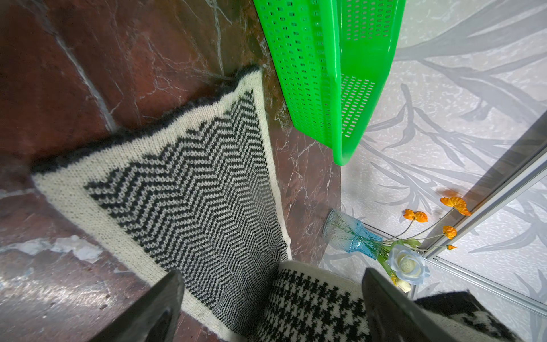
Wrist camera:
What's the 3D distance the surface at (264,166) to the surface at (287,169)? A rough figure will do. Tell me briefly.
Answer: Roughly 0.09 metres in a straight line.
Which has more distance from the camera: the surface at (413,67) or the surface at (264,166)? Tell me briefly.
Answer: I think the surface at (413,67).
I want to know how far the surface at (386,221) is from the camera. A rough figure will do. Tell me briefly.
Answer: The depth is 0.88 metres.
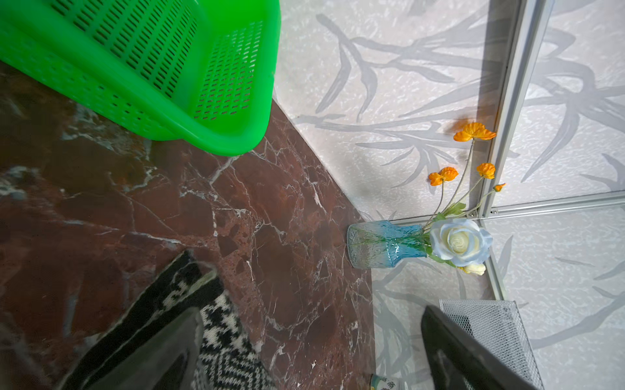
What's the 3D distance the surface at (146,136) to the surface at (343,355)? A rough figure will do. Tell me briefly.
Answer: Roughly 0.53 metres in a straight line.
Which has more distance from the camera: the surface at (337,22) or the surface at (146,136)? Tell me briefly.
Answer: I think the surface at (337,22).
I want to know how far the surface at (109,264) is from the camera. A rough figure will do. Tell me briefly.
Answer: The depth is 0.17 metres.
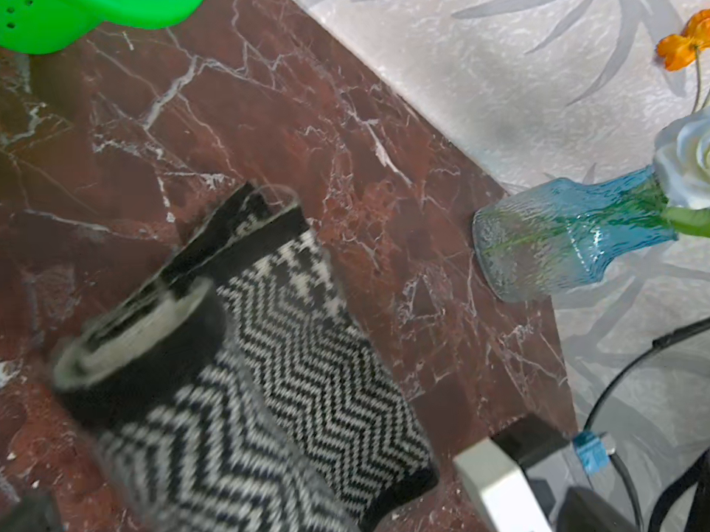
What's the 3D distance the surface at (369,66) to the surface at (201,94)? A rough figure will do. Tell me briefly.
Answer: Roughly 0.30 metres in a straight line.
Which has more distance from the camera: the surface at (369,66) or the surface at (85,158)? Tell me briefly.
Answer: I think the surface at (369,66).
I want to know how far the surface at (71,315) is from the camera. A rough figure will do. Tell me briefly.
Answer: The depth is 0.23 metres.
